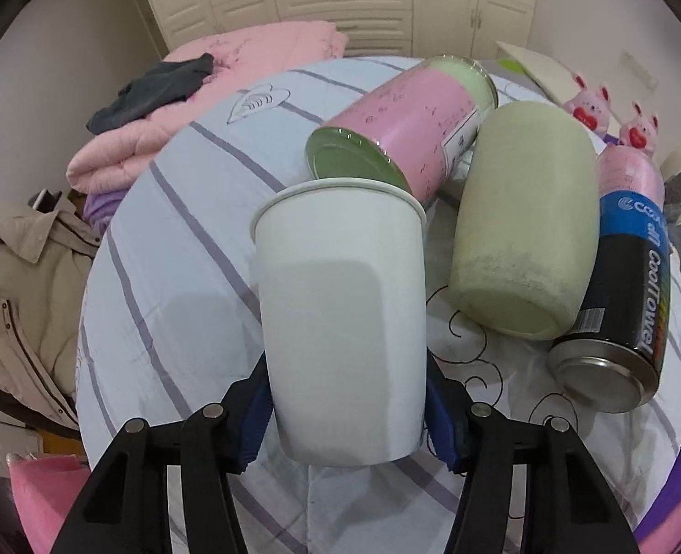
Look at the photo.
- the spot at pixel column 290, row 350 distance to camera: 8.2 cm
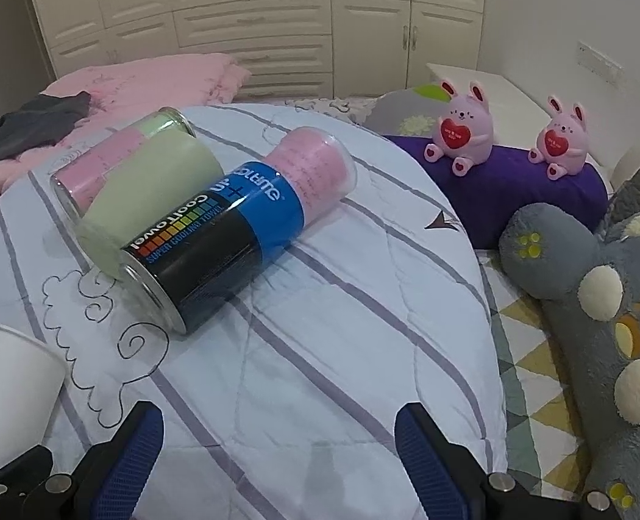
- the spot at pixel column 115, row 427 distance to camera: 16.9 cm
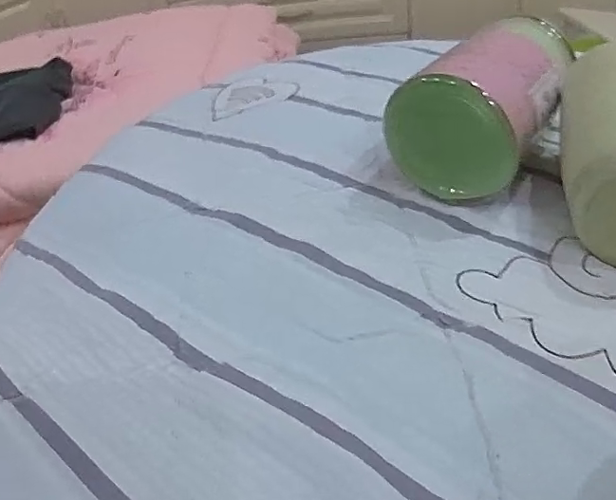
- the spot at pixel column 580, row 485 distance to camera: 14.5 cm
